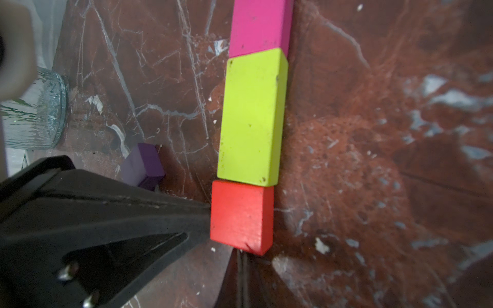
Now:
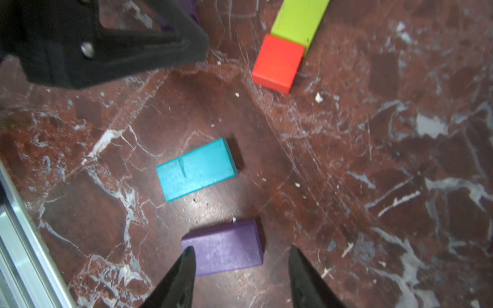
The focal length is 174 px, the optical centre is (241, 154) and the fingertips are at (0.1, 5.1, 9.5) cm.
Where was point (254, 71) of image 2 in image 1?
[212, 235]
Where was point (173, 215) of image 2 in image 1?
out of view
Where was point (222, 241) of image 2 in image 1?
out of view
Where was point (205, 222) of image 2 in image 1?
out of view
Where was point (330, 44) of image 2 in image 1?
[309, 154]
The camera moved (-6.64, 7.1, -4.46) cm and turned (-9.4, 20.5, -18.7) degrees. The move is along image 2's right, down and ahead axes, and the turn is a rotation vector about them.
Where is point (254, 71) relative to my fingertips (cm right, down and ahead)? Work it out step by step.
Same point in image 1: (212, 235)
Lens distortion: small
With the camera's turn undone = (212, 235) rotated by (9.4, -20.5, 18.7) degrees = (122, 187)
Disparity in x = 122 - 254 = -132 px
Pixels from centre = 122 - 241 = -119 px
Depth = (focal length · move right - pixels from centre · move ahead) / disparity = (174 · (-6.64) - (-119) · (-4.46)) / (-132) = (-1155.36 - 530.74) / (-132) = -1686.1 / (-132) = 12.8 cm
Right of the camera ≈ 1.0 cm
Down from the camera ≈ -5.8 cm
From the fingertips = (right, down, depth) - fingertips = (1.0, -5.8, 12.8) - (0.1, 5.1, 9.5) = (0.9, -10.9, 3.3) cm
Between the fingers? no
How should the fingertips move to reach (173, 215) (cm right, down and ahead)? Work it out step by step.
Same point in image 1: out of view, so can't triangulate
Depth ≈ 15.4 cm
Right of the camera ≈ -6.0 cm
Down from the camera ≈ 5.0 cm
From the fingertips = (right, down, depth) - fingertips = (-6.0, 5.0, 15.4) - (0.1, 5.1, 9.5) = (-6.1, -0.1, 5.9) cm
Between the fingers? no
